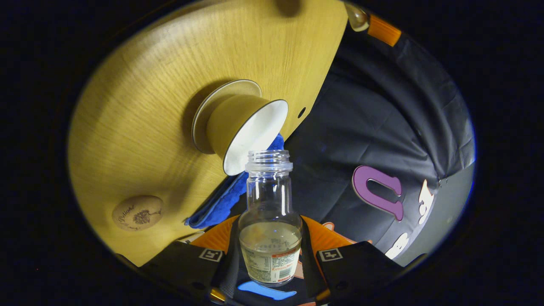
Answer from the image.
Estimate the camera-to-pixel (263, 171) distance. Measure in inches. About 4.4 inches.
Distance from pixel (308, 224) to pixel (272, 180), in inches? Best guess: 2.5 inches.
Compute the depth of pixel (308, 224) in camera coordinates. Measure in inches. Close to 4.5 inches.
